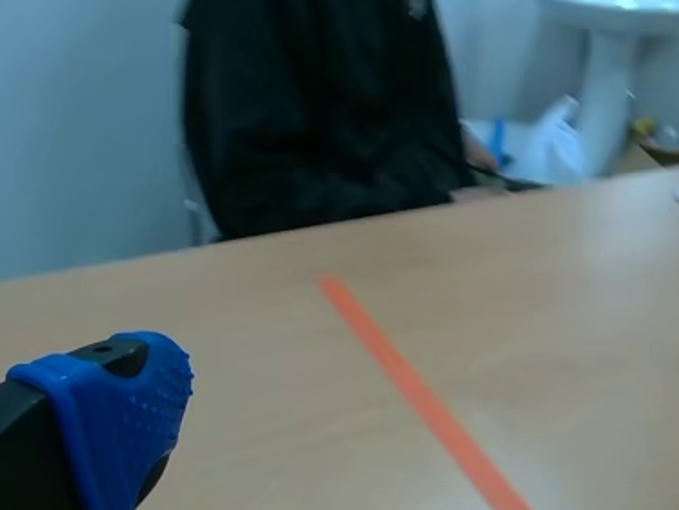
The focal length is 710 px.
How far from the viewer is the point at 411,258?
64.4 cm

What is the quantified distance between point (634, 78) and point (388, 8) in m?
1.611

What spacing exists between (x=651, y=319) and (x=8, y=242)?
89.2cm

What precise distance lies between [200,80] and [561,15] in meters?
1.298

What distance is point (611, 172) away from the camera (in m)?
2.148

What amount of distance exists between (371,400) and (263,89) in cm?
50.2

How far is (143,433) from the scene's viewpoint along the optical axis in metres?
0.099

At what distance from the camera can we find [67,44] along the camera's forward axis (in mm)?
1007

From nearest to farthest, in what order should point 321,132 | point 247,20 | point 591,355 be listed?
point 591,355, point 247,20, point 321,132

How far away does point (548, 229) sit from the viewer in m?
0.699

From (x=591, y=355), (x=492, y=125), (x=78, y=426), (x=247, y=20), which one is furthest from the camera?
(x=492, y=125)

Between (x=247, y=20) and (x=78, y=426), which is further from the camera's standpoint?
(x=247, y=20)

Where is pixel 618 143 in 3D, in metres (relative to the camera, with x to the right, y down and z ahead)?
(0.873, -0.351, 2.183)

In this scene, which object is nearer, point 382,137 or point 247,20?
point 247,20

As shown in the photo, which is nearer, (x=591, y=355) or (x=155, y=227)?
(x=591, y=355)

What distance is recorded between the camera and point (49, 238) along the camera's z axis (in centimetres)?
109.7

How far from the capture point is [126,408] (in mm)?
96

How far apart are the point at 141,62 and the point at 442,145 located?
439 mm

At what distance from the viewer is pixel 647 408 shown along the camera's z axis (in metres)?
0.462

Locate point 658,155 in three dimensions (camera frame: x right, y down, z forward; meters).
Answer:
(1.008, -0.317, 2.191)

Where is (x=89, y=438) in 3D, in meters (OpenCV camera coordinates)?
(-0.031, 0.023, 0.090)

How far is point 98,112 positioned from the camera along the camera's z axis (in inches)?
41.64

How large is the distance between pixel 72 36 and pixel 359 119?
0.396 meters
